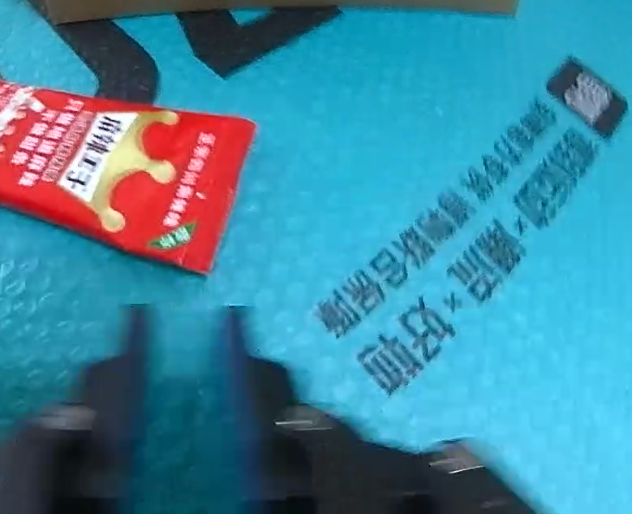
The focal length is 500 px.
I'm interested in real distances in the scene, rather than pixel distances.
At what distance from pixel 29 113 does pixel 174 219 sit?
0.239 ft

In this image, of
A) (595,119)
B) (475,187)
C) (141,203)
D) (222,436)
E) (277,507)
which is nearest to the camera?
(277,507)

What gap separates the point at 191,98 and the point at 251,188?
47mm

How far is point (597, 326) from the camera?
0.149 m

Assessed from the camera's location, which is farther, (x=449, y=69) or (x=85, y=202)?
(x=449, y=69)

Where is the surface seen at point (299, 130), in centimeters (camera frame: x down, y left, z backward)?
(-4.4, 0.5, -17.2)

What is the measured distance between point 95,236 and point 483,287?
0.121m

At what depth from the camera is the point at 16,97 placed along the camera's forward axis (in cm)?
15.6

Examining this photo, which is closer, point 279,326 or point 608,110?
point 279,326

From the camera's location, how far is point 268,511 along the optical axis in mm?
72

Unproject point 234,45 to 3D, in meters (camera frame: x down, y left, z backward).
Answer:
(-0.086, 0.031, -0.190)

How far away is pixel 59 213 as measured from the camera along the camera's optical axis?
14.0 centimetres

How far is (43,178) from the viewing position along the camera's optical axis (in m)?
0.143

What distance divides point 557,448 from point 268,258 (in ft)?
0.355

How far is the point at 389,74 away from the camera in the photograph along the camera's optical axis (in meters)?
0.190

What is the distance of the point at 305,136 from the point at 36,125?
0.096 meters

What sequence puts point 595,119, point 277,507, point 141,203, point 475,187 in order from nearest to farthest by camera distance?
point 277,507
point 141,203
point 475,187
point 595,119

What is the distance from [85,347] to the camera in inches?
5.09

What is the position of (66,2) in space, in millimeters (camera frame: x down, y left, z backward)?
(-113, 107, -180)

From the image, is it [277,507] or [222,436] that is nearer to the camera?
[277,507]

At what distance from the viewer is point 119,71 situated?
0.179 m

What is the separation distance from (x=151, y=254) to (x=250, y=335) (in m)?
0.037

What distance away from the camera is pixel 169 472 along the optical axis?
118mm
